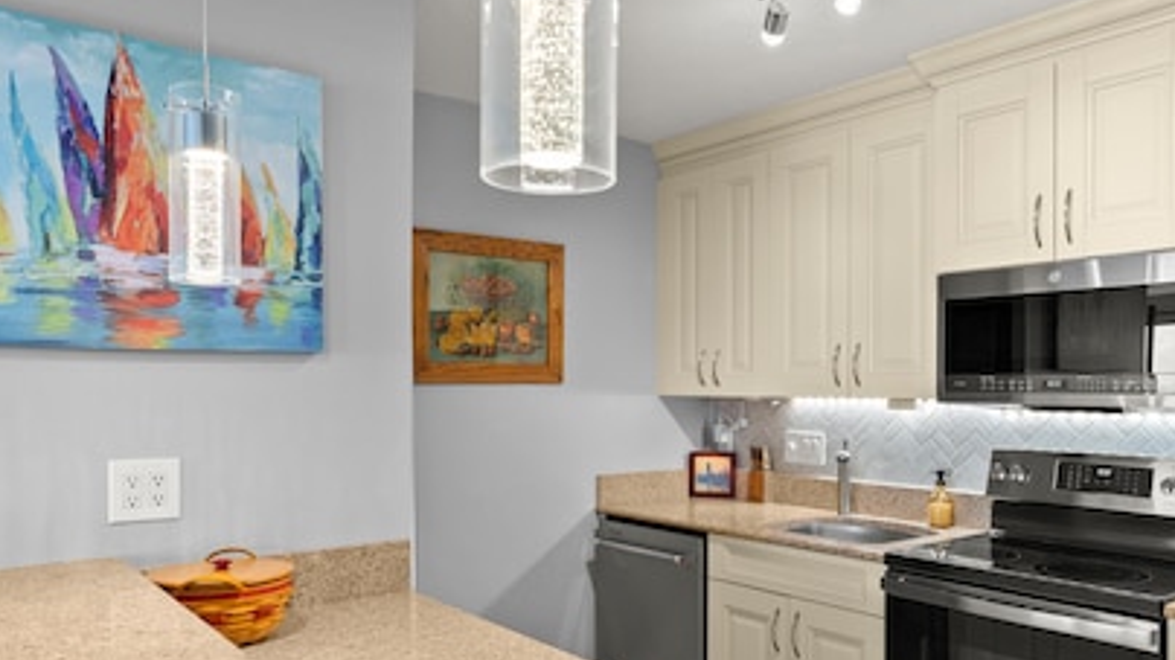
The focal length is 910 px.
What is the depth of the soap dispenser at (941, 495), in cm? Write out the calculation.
Edge pixels: (939, 468), (942, 530)
Physical size: about 22.2 cm
Apparent size = sqrt((942 - 939)^2 + (530 - 468)^2) = 62 px
Distance from the camera = focal length * physical size / apparent size = 910 * 22.2 / 62 = 325.8 cm
